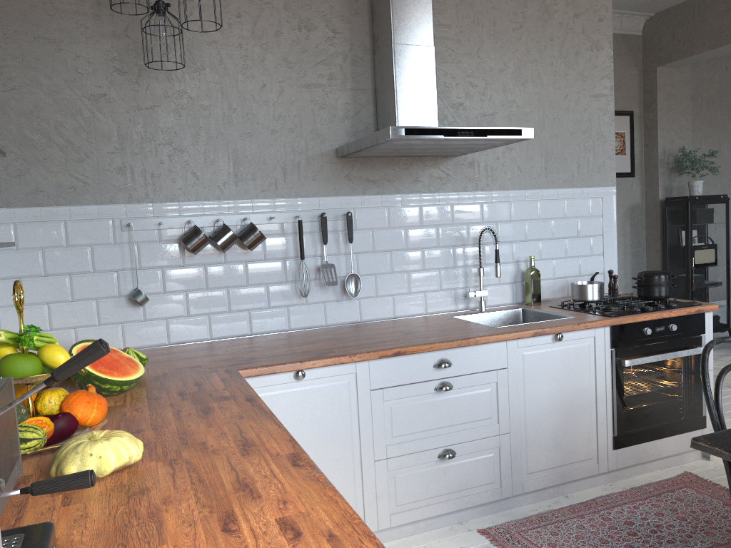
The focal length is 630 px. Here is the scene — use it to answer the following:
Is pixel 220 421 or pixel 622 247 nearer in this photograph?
pixel 220 421

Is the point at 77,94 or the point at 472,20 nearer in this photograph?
the point at 77,94

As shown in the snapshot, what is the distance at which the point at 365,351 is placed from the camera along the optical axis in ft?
8.43

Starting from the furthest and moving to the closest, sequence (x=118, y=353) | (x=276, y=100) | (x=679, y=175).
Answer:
(x=679, y=175) → (x=276, y=100) → (x=118, y=353)

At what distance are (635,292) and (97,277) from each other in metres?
5.46

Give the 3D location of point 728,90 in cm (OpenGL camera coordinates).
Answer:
(373, 204, -702)

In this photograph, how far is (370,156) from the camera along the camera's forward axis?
128 inches

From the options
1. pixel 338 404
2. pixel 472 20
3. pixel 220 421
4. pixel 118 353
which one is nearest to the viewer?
pixel 220 421

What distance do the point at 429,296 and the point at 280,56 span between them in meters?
1.46

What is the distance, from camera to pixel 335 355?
252 centimetres

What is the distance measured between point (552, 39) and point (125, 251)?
2.66 meters

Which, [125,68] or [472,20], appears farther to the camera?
[472,20]

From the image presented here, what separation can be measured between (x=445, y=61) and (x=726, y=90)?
4997mm

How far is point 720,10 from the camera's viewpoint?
5.64 m

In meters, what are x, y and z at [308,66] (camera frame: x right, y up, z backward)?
(-0.43, 1.04, -3.18)

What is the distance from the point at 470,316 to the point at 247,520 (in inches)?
94.3

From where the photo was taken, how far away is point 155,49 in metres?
2.90

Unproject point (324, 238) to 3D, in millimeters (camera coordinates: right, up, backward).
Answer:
(-341, 176, -3153)

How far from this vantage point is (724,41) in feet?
18.5

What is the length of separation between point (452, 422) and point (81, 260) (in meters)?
1.78

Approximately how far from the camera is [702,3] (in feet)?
19.0

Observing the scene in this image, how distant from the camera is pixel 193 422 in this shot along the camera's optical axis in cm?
174

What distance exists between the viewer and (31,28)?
2701 millimetres
